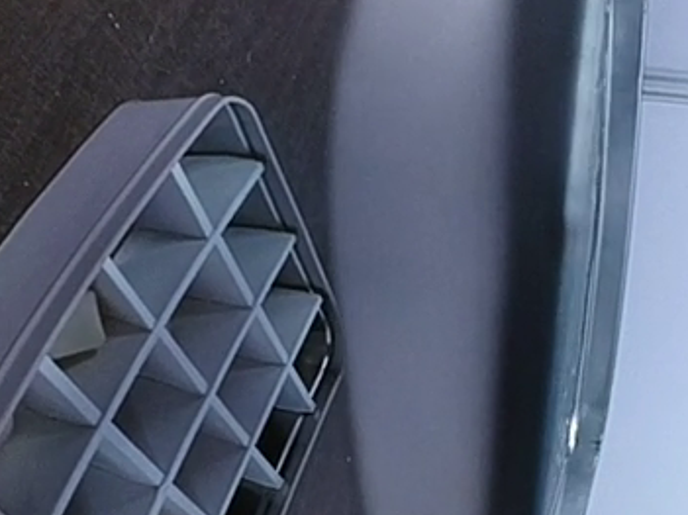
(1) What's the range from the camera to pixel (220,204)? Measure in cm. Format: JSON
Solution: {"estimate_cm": 27.1}
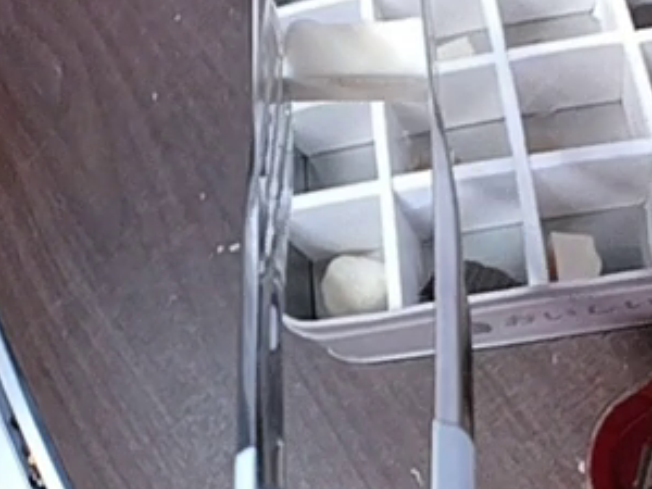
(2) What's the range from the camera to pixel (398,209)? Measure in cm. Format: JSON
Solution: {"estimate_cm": 24.3}
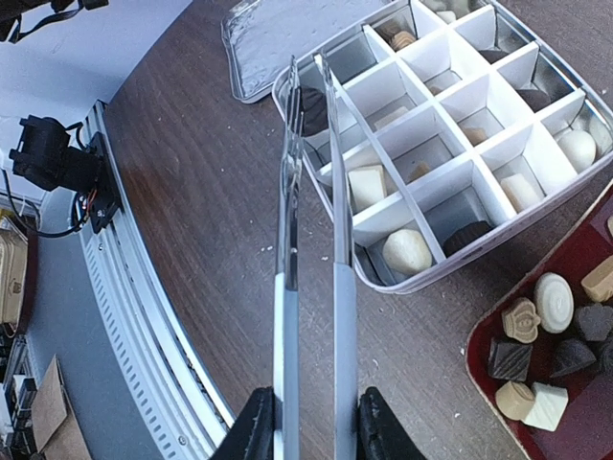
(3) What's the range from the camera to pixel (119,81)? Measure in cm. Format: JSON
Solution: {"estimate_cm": 50.1}
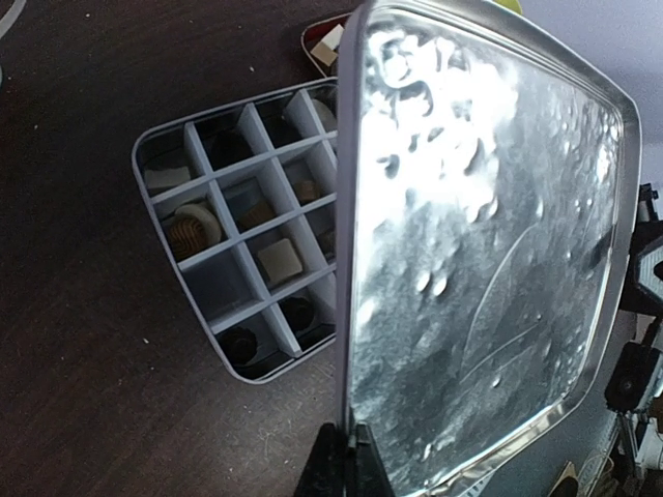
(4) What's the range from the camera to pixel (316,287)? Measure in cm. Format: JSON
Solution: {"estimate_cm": 26.0}
